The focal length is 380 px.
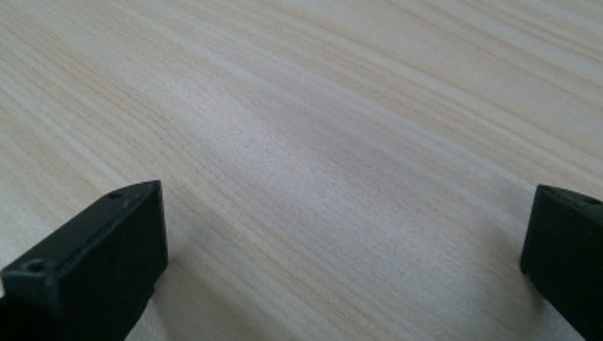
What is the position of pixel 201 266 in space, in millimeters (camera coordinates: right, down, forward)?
(-26, 25, 99)

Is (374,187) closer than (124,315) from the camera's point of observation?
No

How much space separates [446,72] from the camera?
12.6cm

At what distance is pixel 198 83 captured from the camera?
126mm

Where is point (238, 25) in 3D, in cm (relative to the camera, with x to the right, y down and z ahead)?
(-2.3, -5.3, 13.8)

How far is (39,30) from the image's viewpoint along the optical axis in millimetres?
138

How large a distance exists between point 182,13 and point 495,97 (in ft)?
0.374

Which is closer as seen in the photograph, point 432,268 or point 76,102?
point 432,268

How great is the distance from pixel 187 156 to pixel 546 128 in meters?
0.110

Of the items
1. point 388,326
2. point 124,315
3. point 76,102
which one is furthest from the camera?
point 76,102

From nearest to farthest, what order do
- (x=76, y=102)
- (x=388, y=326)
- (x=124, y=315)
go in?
1. (x=124, y=315)
2. (x=388, y=326)
3. (x=76, y=102)

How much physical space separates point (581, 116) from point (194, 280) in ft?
0.412

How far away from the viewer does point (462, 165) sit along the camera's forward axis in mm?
111

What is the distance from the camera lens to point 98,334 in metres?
0.059

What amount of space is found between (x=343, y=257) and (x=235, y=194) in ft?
0.114

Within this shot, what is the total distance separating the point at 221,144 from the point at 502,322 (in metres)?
0.089

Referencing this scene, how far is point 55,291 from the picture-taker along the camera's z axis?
0.049m

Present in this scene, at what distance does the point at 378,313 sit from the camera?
9.3 cm

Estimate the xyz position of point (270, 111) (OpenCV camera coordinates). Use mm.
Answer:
(-10, -19, 120)

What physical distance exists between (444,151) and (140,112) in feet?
0.312

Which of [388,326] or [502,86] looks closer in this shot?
[388,326]

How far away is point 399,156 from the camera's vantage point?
0.369 feet

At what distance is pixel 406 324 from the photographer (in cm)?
9.2
